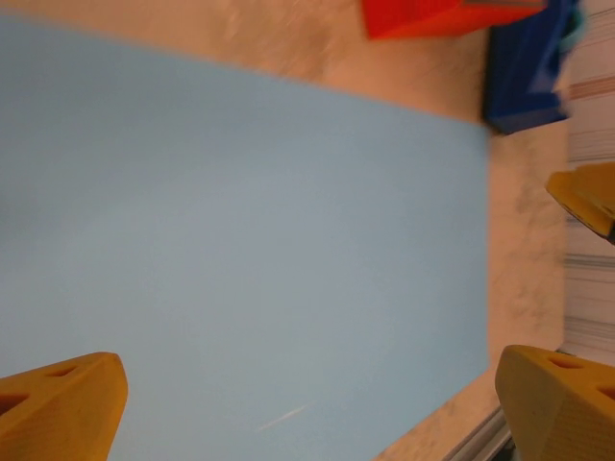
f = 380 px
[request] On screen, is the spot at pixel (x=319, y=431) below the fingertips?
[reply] yes
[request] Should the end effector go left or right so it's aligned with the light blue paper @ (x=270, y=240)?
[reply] left
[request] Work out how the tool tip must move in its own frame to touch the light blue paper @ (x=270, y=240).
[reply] left 2.1 cm / down 2.8 cm / forward 11.9 cm
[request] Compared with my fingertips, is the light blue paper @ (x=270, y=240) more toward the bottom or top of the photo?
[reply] top
